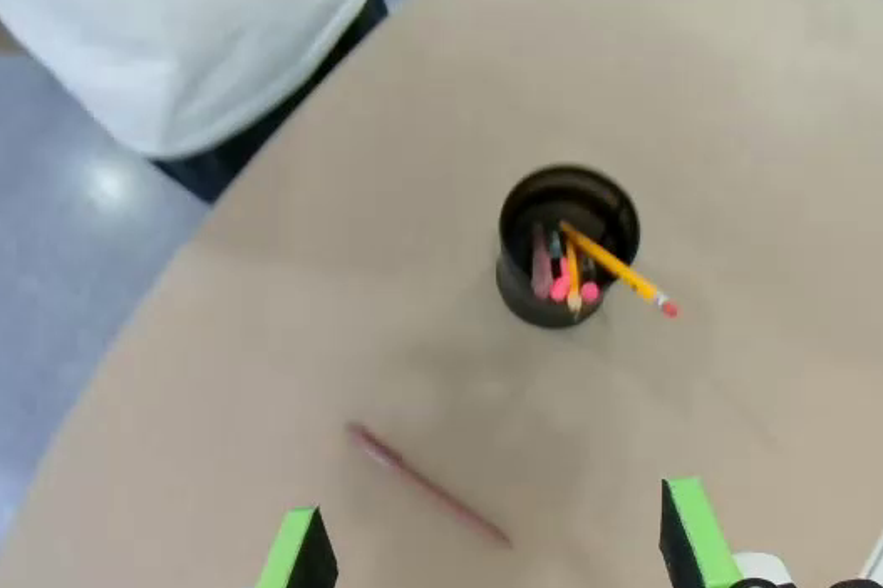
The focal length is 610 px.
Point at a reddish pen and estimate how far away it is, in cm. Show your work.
Pixel: (379, 451)
Endpoints: (347, 426), (508, 547)
Size in pixels = sqrt((508 - 347)^2 + (547 - 426)^2) = 201 px
Physical size: about 14.2 cm
Depth = focal length * physical size / size in pixels = 610 * 14.2 / 201 = 43.1 cm
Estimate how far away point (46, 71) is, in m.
1.576
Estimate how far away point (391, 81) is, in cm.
47.4
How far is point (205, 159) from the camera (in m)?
0.630
